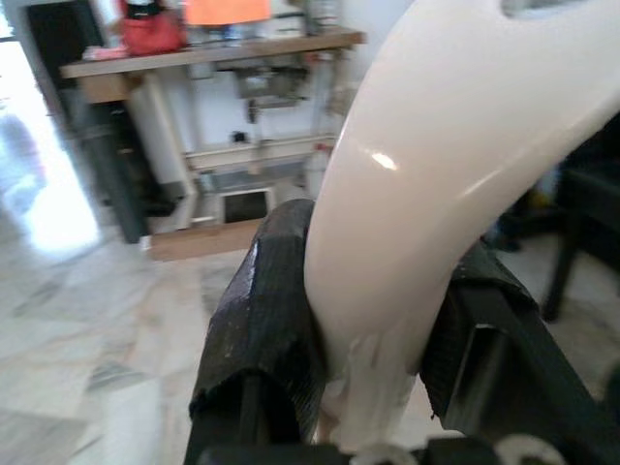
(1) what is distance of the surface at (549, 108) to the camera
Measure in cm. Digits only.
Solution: 5.8
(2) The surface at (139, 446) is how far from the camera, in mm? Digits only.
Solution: 875
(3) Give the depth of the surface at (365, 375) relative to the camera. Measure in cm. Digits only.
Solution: 6.7
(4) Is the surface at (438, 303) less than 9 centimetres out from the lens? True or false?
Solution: true
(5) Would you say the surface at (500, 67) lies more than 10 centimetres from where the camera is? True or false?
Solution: false
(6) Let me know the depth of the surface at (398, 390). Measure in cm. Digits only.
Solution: 7.3
